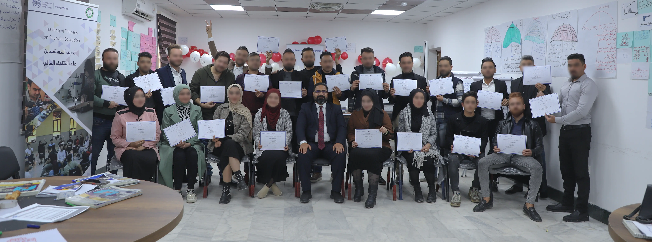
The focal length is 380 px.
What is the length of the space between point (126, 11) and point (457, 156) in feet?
16.9

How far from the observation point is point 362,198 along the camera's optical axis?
421cm

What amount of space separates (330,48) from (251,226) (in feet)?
8.53

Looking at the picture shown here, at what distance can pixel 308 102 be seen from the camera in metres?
4.30

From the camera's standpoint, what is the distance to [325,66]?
4504 mm

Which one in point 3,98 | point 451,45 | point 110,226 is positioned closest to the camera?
point 110,226

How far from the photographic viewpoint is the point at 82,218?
1601mm

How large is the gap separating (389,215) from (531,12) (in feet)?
11.2

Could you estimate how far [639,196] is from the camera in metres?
3.28

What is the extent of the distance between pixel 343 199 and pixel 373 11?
4890 mm

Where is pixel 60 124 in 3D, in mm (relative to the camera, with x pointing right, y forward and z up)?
(-2483, 3547, -30)

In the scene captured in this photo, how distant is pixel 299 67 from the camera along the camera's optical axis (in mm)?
8711

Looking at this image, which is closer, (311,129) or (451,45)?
(311,129)

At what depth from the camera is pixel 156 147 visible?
13.6ft

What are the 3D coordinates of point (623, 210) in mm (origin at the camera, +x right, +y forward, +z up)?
(1442, 1836, -435)

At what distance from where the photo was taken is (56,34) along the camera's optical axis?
135 inches

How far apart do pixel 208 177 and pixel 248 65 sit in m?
1.45

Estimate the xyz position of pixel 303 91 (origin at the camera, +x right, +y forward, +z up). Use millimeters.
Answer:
(-272, 4527, 356)

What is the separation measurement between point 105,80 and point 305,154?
7.39 feet

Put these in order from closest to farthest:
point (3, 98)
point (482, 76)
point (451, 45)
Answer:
point (3, 98) < point (482, 76) < point (451, 45)

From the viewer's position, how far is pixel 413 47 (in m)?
9.38

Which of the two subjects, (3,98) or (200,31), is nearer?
(3,98)

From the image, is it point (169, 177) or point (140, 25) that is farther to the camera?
point (140, 25)
